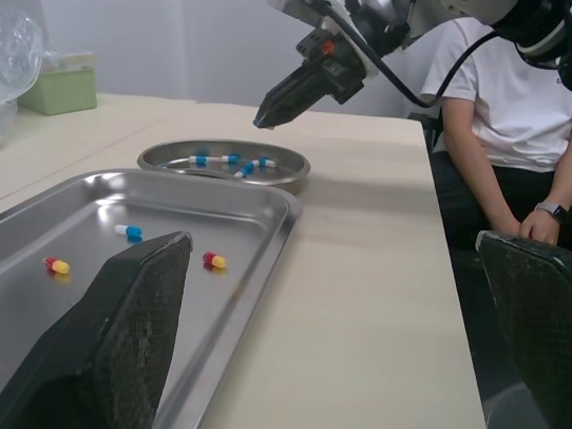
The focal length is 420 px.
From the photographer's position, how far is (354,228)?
340 mm

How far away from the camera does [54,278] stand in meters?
0.274

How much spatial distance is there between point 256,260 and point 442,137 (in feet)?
2.756

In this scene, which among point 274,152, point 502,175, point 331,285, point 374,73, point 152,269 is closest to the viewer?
point 152,269

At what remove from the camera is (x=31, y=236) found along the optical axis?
1.010ft

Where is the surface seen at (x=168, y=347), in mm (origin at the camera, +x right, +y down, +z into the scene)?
(-24, 27, 85)

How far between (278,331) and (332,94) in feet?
0.709

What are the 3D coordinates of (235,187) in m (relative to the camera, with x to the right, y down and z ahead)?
(-0.043, -0.024, 0.366)

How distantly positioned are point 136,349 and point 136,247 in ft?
0.075

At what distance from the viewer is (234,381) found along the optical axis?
0.196 meters

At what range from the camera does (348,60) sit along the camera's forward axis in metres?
0.334

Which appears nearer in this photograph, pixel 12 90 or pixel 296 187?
pixel 296 187

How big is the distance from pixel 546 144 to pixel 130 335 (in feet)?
3.552

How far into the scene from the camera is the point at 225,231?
33.6 centimetres

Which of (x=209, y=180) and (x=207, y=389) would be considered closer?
(x=207, y=389)

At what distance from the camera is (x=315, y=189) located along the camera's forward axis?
40.4 cm

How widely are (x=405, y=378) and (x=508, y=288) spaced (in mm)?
134

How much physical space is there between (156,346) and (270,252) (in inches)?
7.72

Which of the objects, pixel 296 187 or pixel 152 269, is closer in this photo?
pixel 152 269

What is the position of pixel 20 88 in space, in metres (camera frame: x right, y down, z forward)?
(-0.356, -0.170, 0.562)

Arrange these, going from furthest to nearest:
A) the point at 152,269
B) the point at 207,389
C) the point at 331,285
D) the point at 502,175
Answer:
1. the point at 502,175
2. the point at 331,285
3. the point at 207,389
4. the point at 152,269

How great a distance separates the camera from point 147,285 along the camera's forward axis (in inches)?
2.95

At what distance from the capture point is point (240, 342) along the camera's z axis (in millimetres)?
201
